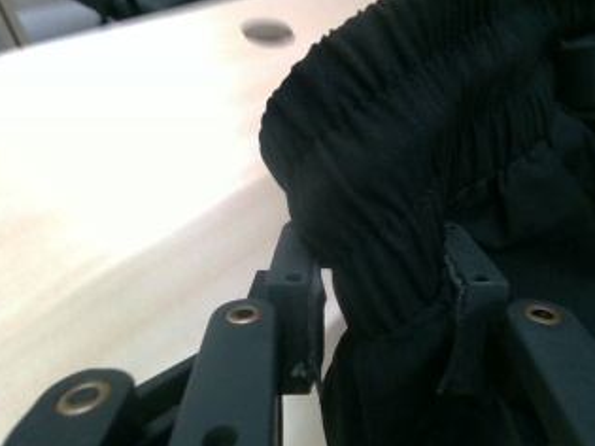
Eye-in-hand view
Measured in 3D, the distance from the gathered elastic waistband seen at (384, 138) to the spot at (34, 23) is 162.8 centimeters.
Measured in 3D, the distance from the spot at (8, 38) to the spot at (104, 165) is 133.8 centimeters.
Measured in 3D, the distance from the spot at (380, 91) to the spot at (376, 424) is 7.0 centimeters.
Measured in 3D, the distance from the spot at (410, 48) to the spot at (288, 23) is 37.0 centimeters.
In this image, the depth of the gathered elastic waistband seen at (384, 138) is roughly 8.6 centimeters.
The camera depth at the spot at (376, 424) is 8.3 centimeters.
